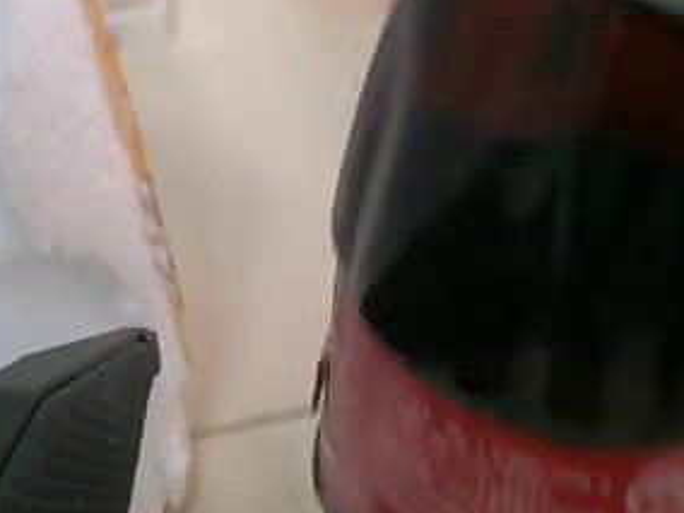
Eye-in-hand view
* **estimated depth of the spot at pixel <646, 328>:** 7.5 centimetres
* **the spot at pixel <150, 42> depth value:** 32.2 centimetres
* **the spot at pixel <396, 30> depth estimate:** 8.2 centimetres
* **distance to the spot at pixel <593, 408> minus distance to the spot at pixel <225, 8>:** -25.8 centimetres
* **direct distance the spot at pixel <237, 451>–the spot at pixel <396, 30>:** 14.1 centimetres
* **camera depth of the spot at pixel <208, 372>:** 22.1 centimetres
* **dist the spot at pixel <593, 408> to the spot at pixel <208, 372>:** 15.3 centimetres
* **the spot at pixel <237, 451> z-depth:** 20.6 centimetres
